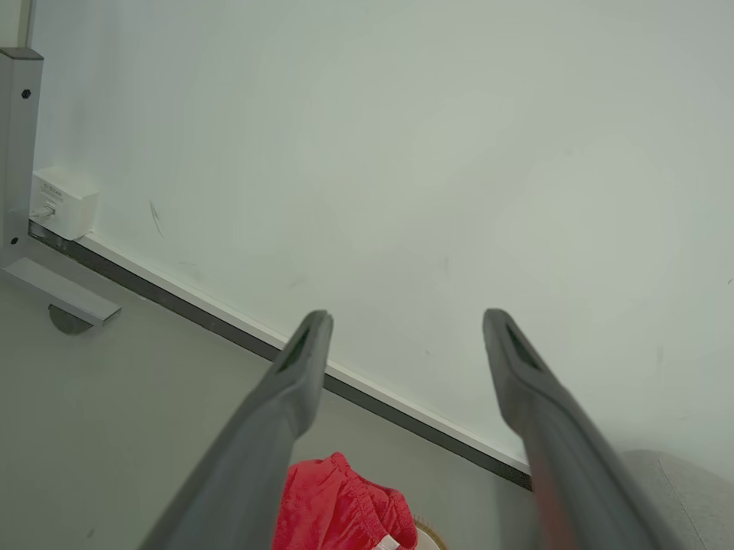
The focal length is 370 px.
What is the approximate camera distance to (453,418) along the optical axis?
765mm

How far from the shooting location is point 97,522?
0.442m

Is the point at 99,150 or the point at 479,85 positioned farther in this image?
the point at 99,150

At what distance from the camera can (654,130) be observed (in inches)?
18.89

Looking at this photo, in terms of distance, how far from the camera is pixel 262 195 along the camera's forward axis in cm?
62.0

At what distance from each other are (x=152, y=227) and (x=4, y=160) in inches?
8.56

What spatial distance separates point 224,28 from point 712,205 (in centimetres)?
74.3

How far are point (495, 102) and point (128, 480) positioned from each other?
0.705 m

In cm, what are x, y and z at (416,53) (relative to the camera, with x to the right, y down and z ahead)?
(6.6, -29.4, 49.7)

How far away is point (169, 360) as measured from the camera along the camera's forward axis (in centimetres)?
66.0

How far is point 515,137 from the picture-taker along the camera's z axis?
1.701ft

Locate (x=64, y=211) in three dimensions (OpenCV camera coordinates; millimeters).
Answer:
(-495, -103, 639)

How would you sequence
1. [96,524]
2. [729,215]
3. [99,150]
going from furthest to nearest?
[99,150] → [729,215] → [96,524]

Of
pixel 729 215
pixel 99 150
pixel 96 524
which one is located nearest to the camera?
pixel 96 524

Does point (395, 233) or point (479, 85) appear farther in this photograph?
point (395, 233)

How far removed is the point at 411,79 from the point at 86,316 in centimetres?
58.5

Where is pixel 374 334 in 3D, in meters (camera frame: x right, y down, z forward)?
(0.014, 0.112, 0.703)

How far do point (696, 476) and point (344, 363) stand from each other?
2.056 feet

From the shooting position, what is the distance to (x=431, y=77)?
0.506m

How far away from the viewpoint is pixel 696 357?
0.610 meters

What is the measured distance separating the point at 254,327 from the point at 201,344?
102 mm

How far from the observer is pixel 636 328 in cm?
60.7

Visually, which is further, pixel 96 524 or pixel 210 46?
pixel 210 46
